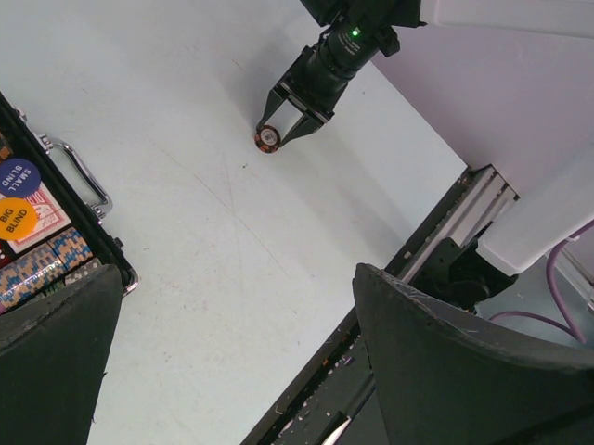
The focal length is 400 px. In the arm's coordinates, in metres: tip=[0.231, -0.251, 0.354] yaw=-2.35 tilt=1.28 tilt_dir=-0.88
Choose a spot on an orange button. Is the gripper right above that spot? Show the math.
Orange button: pixel (13, 218)
Going straight down, the gripper lands at: (144, 346)
Offset right in the image ≈ -0.152 m
Offset up in the image ≈ 0.127 m
Image right, in the arm's axes = (cos(yaw), sin(yaw)) = (cos(-2.35), sin(-2.35)) = (-0.703, -0.711)
Image up, in the arm's axes = (-sin(yaw), cos(yaw)) = (0.711, -0.703)
Move = offset right × image right + offset up × image up = -0.152 × (-0.703, -0.711) + 0.127 × (0.711, -0.703) = (0.197, 0.019) m
New position = tip + move = (0.231, -0.251) + (0.197, 0.019) = (0.428, -0.232) m
Length of the move = √(0.197² + 0.019²) = 0.198 m
Lined up (within 0.02 m)? 0.198 ≥ 0.02, so no
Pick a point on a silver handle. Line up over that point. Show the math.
Silver handle: pixel (51, 143)
Going straight down, the gripper lands at: (144, 346)
Offset right in the image ≈ -0.132 m
Offset up in the image ≈ 0.235 m
Image right, in the arm's axes = (cos(yaw), sin(yaw)) = (cos(-2.35), sin(-2.35)) = (-0.703, -0.711)
Image up, in the arm's axes = (-sin(yaw), cos(yaw)) = (0.711, -0.703)
Move = offset right × image right + offset up × image up = -0.132 × (-0.703, -0.711) + 0.235 × (0.711, -0.703) = (0.260, -0.071) m
New position = tip + move = (0.231, -0.251) + (0.260, -0.071) = (0.491, -0.322) m
Length of the move = √(0.260² + (-0.071)²) = 0.270 m
Already lined up (within 0.02 m)? 0.270 ≥ 0.02, so no
